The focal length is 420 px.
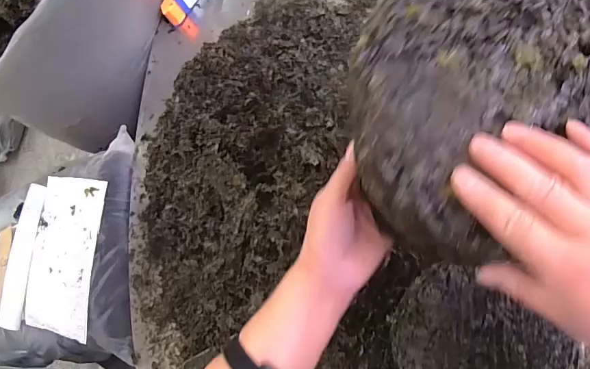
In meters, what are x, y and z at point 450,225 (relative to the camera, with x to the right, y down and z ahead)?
(0.083, 0.021, 0.212)

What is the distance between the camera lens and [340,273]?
0.340 m

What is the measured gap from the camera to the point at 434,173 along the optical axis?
21.8 cm

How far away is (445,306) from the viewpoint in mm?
419

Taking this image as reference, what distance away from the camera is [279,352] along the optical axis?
317mm

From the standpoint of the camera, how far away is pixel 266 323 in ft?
1.085

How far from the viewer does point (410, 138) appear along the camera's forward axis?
221 mm

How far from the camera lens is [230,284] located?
69.1 cm

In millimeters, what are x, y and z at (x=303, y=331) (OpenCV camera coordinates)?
(3, 115, 324)

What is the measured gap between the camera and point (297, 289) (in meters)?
0.332

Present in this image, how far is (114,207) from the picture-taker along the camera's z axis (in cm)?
83.4

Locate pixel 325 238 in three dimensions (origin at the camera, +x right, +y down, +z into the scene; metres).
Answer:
(0.025, 0.043, 0.338)
